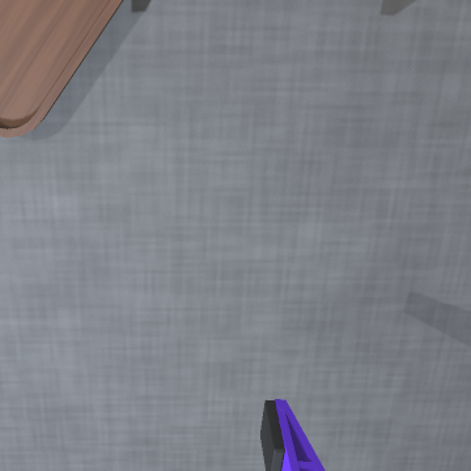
The separation between the fingertips and point x=470, y=266 measures 0.261 m.
